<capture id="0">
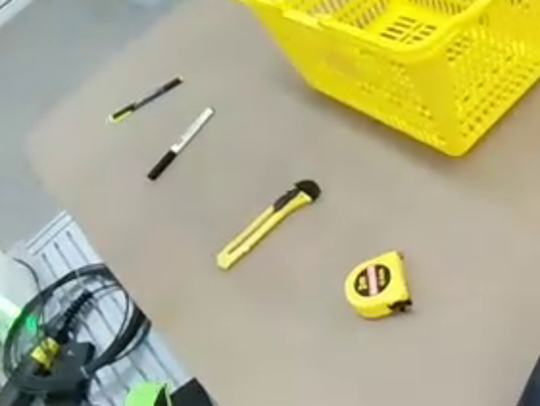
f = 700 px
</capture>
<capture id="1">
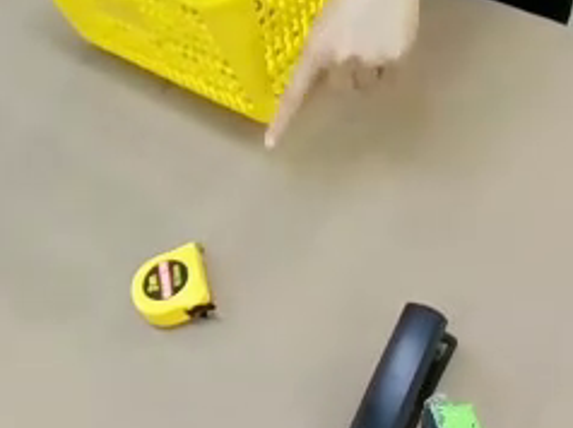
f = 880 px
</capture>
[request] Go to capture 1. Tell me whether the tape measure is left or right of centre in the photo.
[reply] left
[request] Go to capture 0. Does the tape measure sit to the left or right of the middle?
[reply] right
